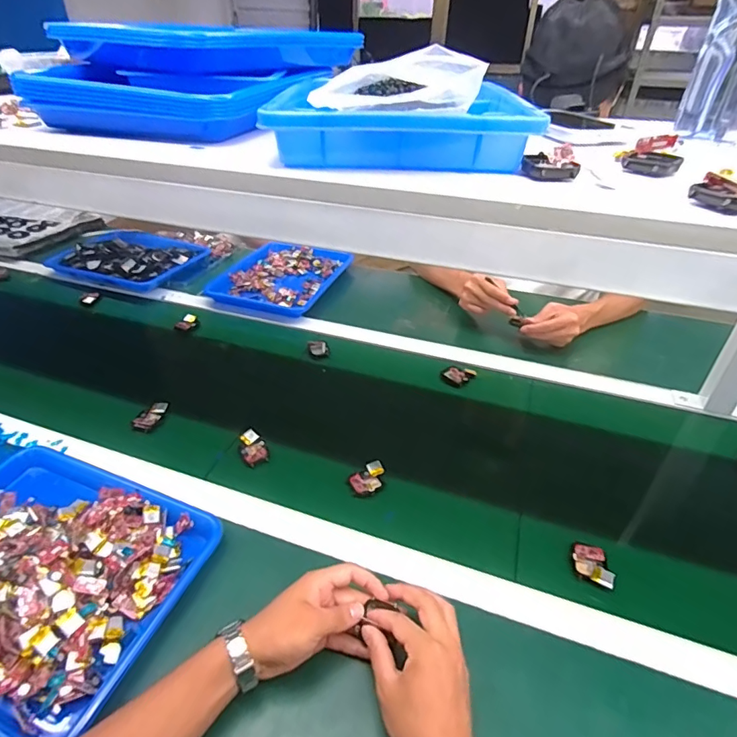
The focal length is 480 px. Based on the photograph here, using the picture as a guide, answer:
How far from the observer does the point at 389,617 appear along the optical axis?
44.0cm

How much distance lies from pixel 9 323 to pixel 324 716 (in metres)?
1.461

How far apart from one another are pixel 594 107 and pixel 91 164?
28.93 inches

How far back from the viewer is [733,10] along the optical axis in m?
0.415

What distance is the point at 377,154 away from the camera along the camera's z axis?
367 millimetres

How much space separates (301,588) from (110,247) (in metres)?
0.967

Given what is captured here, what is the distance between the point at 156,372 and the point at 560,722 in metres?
1.492

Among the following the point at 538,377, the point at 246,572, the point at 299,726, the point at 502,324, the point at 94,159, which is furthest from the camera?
the point at 502,324

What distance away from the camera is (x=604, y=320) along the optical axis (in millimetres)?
932

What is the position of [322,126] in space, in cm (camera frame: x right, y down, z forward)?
(-3.5, -18.2, 34.4)

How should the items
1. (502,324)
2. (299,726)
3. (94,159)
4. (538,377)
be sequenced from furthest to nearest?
(502,324)
(538,377)
(299,726)
(94,159)

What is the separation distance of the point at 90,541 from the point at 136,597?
0.088 metres

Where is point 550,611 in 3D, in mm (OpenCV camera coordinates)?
(187, 249, 515)

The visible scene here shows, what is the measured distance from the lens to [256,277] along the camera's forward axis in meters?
1.048

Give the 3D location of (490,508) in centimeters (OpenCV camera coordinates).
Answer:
(15.0, 17.2, 61.0)

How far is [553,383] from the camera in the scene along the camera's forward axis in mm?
830

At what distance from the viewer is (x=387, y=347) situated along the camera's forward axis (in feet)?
2.824

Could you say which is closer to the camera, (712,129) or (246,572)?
(712,129)

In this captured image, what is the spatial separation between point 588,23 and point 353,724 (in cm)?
94.7

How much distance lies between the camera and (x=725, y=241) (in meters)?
0.298

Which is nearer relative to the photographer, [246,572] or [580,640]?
[580,640]

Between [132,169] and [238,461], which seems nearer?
[132,169]

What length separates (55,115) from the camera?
0.457m
